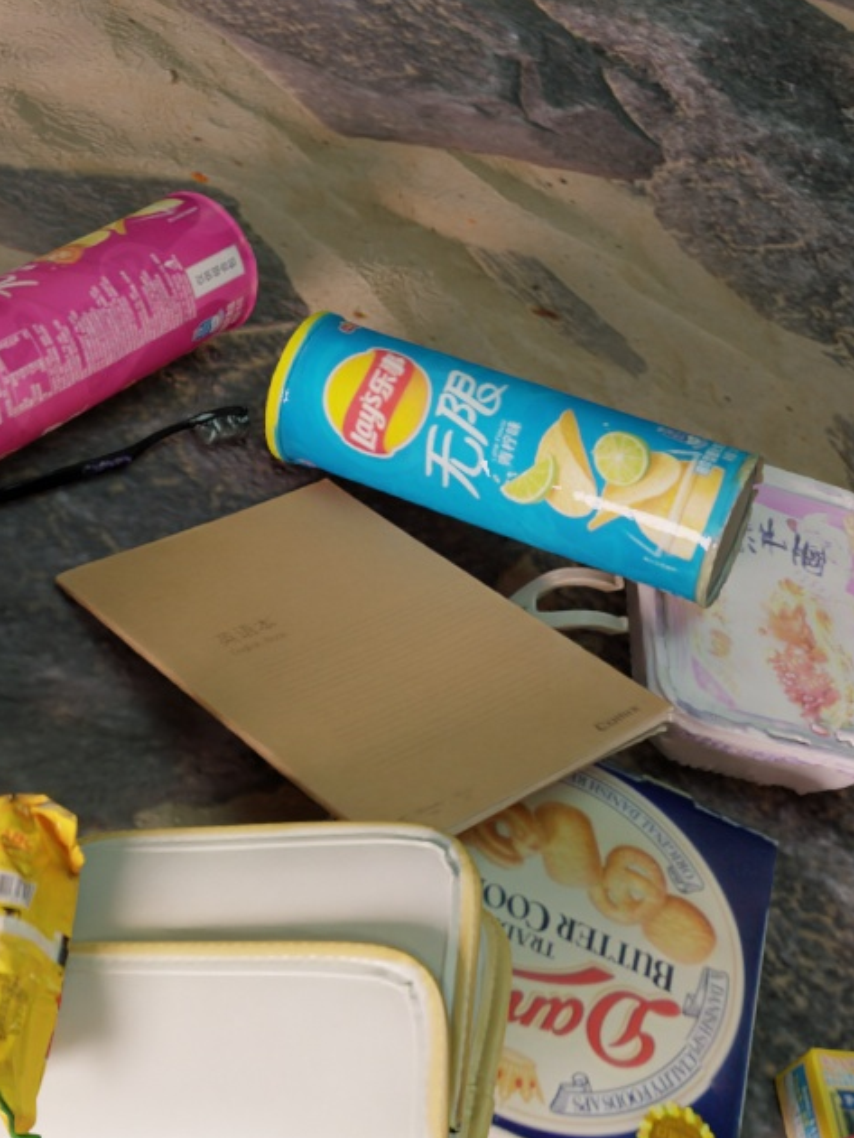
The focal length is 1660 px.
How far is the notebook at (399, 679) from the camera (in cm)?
66.7
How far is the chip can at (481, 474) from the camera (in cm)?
73.0
